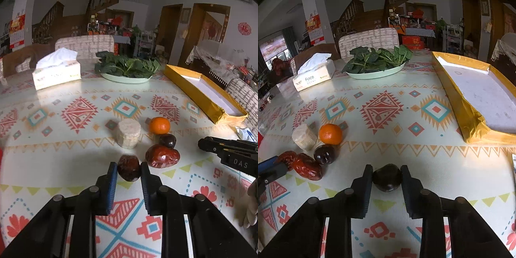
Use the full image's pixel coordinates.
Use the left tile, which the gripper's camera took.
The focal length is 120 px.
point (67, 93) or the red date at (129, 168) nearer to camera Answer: the red date at (129, 168)
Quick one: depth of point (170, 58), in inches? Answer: around 103.8in
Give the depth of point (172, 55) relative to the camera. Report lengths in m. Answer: around 2.512m
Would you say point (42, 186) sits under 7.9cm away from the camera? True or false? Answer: false
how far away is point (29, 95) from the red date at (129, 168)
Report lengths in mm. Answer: around 328mm
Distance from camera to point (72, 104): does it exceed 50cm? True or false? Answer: false
